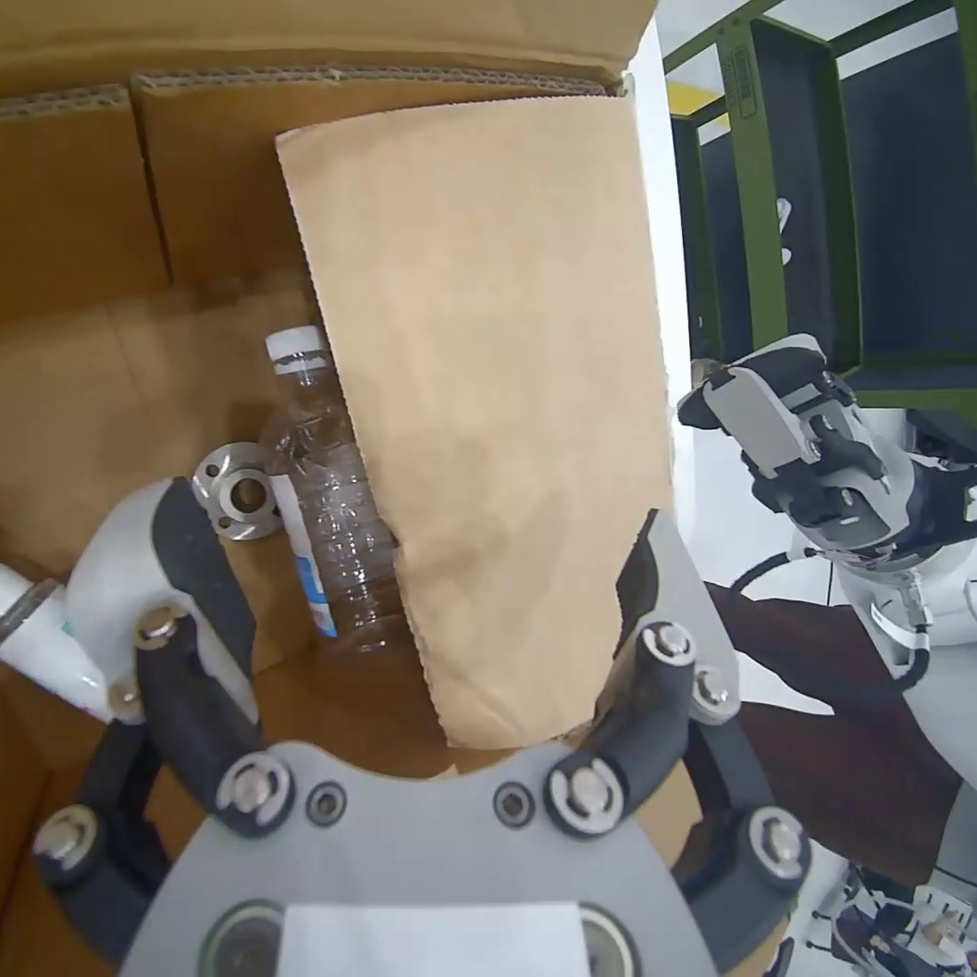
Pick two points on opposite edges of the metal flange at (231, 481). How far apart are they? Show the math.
Physical size ≈ 5.2 cm
Edges: (224, 445), (245, 541)
Size in the image = √((245 - 224)² + (541 - 445)²) = 98 px
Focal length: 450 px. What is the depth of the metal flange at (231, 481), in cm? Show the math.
Depth = focal length · physical size / size in the image = 450 · 5.2 / 98 = 23.9 cm
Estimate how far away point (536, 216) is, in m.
0.143
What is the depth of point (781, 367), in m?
0.197
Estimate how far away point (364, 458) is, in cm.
14.5
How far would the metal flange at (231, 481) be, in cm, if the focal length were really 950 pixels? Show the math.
Depth = focal length · physical size / size in the image = 950 · 5.2 / 98 = 50.4 cm
